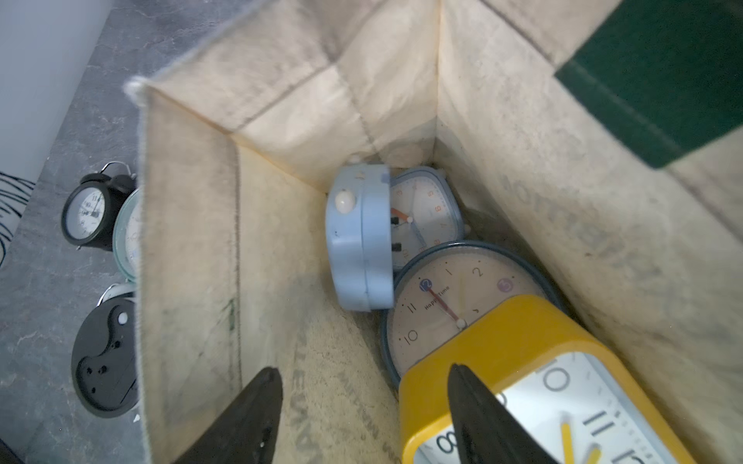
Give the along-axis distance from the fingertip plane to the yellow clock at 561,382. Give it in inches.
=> 0.3 inches
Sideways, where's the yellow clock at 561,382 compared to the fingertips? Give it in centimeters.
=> Right by 8.2 centimeters
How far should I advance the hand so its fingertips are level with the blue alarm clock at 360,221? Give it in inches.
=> 2.9 inches
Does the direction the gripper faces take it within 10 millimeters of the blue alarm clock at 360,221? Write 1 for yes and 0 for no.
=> 0
